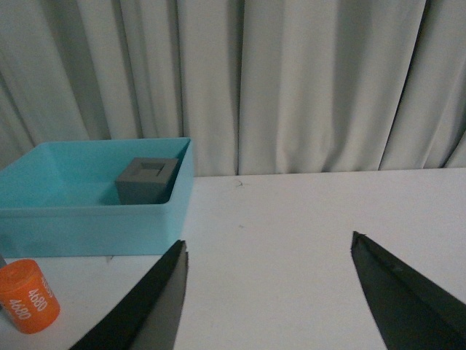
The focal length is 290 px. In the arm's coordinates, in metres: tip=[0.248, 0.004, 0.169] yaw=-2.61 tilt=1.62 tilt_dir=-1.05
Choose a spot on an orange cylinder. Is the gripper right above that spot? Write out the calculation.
Orange cylinder: at (27, 294)
Spot straight below the gripper: below the picture
Gap right in the picture ~ -0.244 m
Gap up in the picture ~ 0.146 m
Picture right, in the arm's axes = (cos(yaw), sin(yaw)) = (cos(-2.61), sin(-2.61)) = (-0.862, -0.507)
Picture up, in the arm's axes = (-sin(yaw), cos(yaw)) = (0.507, -0.862)
Move = gap right * picture right + gap up * picture up = -0.244 * (-0.862, -0.507) + 0.146 * (0.507, -0.862) = (0.284, -0.002) m
Target = tip + move = (0.248, 0.004) + (0.284, -0.002) = (0.532, 0.002) m
Length of the move = sqrt(0.284**2 + (-0.002)**2) = 0.284 m
Lined up (within 0.02 m)? 0.284 >= 0.02, so no
